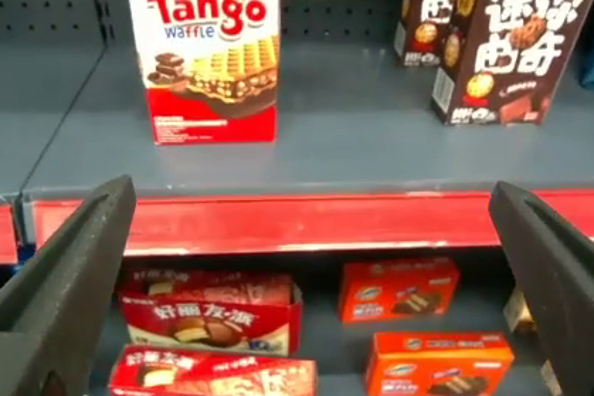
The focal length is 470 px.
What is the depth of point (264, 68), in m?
0.335
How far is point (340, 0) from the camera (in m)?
0.519
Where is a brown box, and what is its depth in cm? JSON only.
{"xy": [503, 30], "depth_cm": 35.9}
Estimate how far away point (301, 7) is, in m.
0.520
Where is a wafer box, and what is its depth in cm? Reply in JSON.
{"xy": [203, 44], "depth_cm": 32.0}
